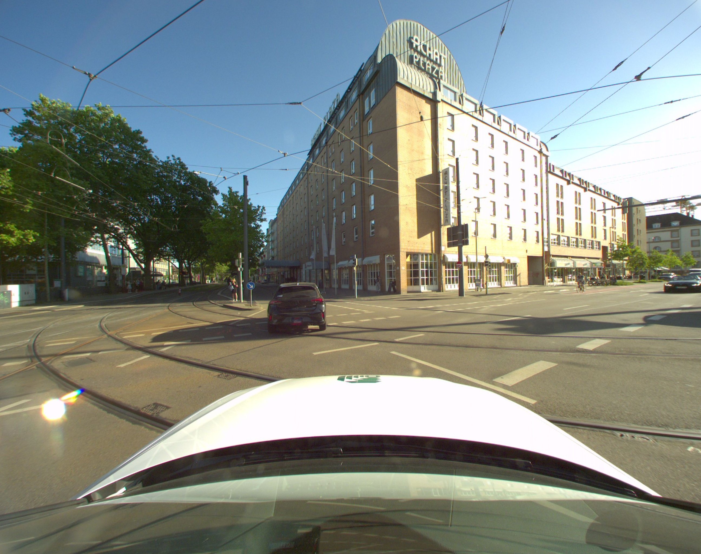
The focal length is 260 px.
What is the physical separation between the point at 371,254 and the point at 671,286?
24.9 metres

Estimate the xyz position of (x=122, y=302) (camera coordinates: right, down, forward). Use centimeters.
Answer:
(-2058, 234, 2319)

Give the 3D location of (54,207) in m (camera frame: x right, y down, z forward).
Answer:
(-22.19, -4.97, 19.33)

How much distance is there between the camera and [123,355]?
19.7 feet

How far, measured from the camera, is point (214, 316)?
40.2 feet

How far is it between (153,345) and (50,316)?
45.6 feet

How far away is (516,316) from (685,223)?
387ft

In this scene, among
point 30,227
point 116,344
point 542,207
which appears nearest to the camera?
point 116,344

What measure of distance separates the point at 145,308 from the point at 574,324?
23050 millimetres

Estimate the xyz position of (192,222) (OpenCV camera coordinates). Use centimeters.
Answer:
(-2356, -751, 3792)

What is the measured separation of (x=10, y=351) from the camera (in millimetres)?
6690

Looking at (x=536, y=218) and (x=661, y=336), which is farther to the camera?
(x=536, y=218)

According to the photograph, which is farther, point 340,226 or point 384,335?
point 340,226

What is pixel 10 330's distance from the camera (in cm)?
1024

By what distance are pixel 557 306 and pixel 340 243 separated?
27.3 m

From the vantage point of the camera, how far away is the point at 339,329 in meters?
8.03

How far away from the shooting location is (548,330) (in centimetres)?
703

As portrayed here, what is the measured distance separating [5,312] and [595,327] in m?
28.9

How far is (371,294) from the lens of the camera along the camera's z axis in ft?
81.3

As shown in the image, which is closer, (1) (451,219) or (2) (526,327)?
(2) (526,327)

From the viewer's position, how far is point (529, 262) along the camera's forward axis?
134 feet

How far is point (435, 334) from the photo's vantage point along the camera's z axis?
6952 mm

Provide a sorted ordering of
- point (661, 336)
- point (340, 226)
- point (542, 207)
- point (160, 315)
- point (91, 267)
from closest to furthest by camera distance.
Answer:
1. point (661, 336)
2. point (160, 315)
3. point (340, 226)
4. point (542, 207)
5. point (91, 267)
